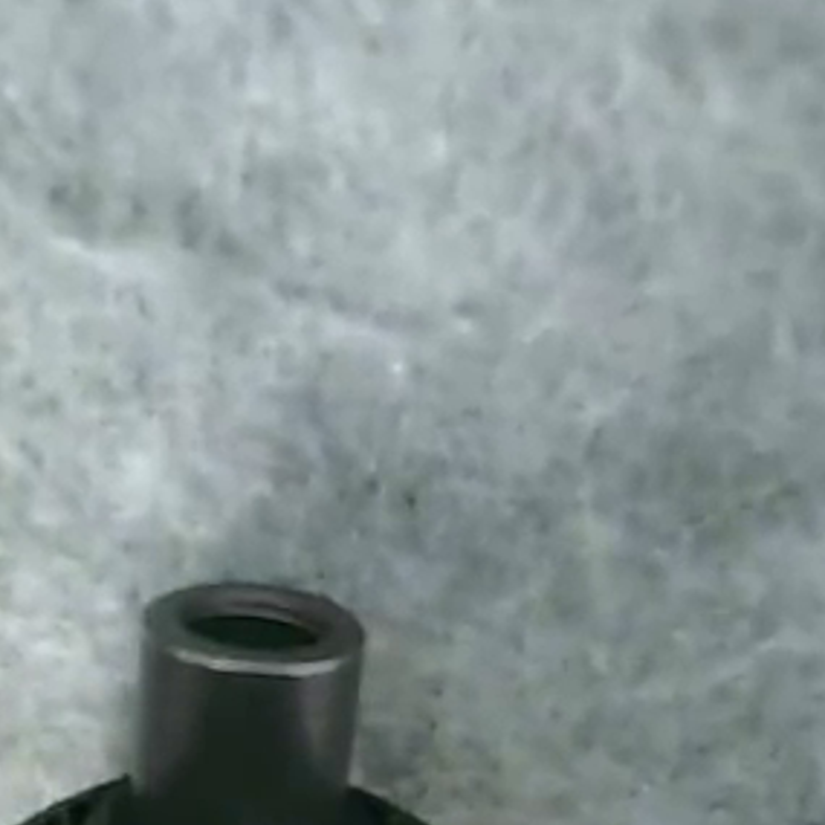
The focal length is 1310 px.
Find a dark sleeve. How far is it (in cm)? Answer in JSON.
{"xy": [241, 742], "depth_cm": 10.1}
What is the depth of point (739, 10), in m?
0.10
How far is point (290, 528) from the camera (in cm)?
11.5
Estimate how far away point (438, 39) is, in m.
0.10
